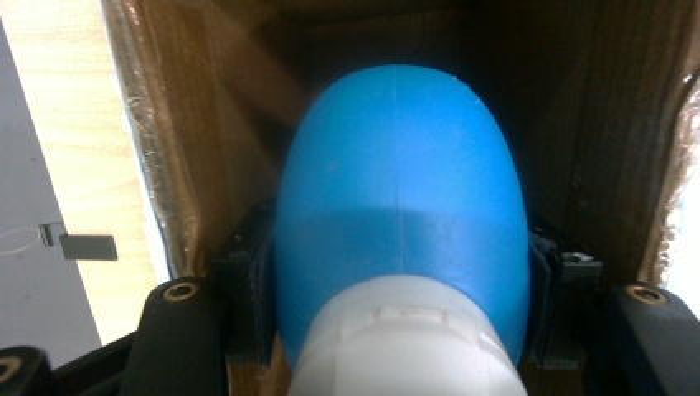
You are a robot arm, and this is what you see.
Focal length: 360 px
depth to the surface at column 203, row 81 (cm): 8.5
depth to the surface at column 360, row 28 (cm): 21.0
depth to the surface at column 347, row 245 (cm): 7.2
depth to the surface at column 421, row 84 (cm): 8.2
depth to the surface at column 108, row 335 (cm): 31.4
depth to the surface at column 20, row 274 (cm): 107.2
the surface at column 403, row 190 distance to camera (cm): 7.1
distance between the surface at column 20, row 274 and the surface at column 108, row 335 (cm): 109.2
